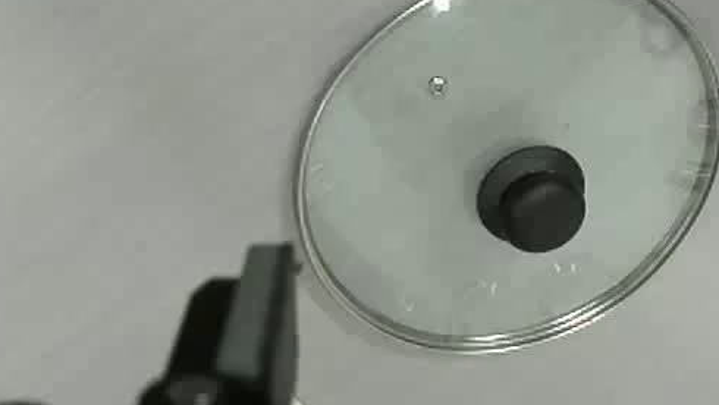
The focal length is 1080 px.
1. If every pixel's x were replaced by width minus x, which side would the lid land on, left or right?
left
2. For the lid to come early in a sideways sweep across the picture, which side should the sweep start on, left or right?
right
